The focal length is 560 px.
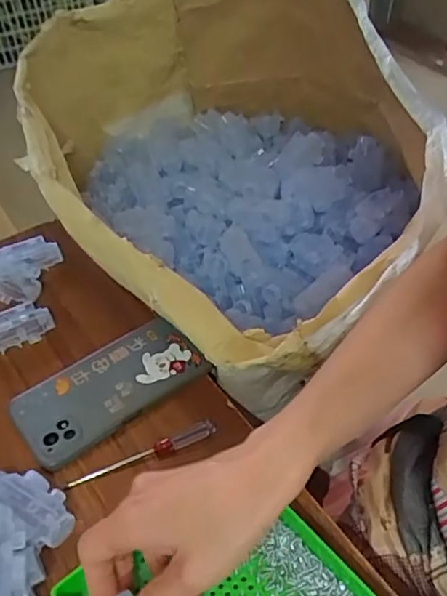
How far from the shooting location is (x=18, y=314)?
0.534 metres

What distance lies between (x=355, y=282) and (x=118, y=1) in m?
0.445

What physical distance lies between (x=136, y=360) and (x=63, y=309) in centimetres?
10.6

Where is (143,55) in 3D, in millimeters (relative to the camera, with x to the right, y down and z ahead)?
(-98, -301, 730)

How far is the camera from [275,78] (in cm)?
74.5

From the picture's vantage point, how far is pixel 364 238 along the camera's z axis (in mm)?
588

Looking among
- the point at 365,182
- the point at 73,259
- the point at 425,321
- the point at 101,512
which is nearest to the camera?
the point at 425,321

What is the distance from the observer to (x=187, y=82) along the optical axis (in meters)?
0.742

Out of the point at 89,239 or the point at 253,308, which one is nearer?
the point at 89,239

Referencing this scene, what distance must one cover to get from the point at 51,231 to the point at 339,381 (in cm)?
39.4

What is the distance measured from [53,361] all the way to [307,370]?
22.5 centimetres

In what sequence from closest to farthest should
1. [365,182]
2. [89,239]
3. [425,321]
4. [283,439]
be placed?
[283,439] → [425,321] → [89,239] → [365,182]

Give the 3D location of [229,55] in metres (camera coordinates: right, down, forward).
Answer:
(0.009, -0.300, 0.717)

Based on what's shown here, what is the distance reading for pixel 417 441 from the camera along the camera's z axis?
1.597ft

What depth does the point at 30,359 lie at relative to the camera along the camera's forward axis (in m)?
0.511

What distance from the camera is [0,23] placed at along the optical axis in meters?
2.107

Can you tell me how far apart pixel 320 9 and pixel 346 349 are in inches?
20.08

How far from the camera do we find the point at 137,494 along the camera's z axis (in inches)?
12.23

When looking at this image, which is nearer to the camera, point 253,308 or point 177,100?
point 253,308

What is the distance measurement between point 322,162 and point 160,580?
49.2cm

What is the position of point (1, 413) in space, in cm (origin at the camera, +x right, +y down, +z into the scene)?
(-18.4, 9.7, 47.7)

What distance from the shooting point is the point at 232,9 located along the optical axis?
68.3 centimetres

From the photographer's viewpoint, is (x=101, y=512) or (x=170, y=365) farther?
(x=170, y=365)
